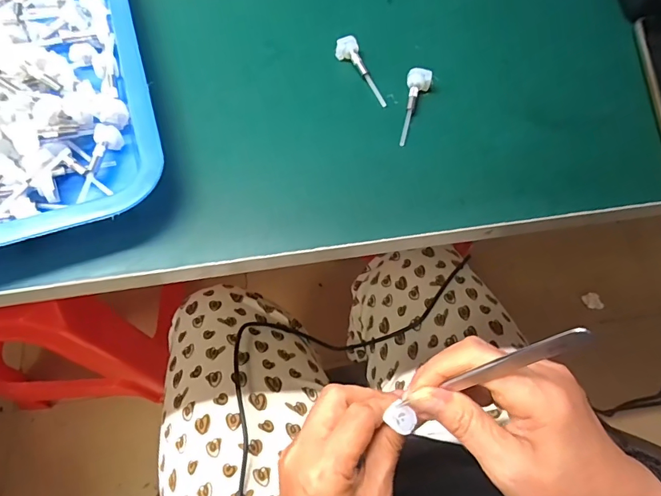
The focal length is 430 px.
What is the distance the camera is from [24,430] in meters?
0.889

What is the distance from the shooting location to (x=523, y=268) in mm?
1017

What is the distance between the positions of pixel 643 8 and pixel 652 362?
0.821m

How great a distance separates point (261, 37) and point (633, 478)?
1.287 ft

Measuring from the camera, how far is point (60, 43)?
12.91 inches

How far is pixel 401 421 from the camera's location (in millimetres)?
265

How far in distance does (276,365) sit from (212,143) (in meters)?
0.274

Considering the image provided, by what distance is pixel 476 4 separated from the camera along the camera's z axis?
0.384m

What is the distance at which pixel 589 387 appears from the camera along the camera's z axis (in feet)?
3.170

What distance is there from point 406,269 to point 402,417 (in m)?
0.310

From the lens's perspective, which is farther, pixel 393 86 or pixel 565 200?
pixel 393 86

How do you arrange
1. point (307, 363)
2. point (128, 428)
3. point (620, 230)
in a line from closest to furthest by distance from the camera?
point (307, 363) < point (128, 428) < point (620, 230)

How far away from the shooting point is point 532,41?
1.204 ft

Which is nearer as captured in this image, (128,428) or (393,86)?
(393,86)

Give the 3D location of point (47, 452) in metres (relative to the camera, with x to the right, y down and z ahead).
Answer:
(-0.567, 0.410, 0.865)

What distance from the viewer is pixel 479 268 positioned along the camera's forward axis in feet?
3.464

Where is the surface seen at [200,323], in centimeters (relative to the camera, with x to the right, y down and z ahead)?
(-15.8, 9.1, 52.0)

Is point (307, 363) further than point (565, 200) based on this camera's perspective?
Yes

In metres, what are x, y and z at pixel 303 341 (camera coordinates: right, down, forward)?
(-0.034, 0.120, 0.549)

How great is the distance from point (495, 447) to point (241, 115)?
0.274m

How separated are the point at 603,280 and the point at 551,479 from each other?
0.959 meters

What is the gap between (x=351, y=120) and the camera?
32.4 centimetres

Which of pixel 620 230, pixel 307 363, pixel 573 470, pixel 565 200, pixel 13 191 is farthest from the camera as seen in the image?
pixel 620 230
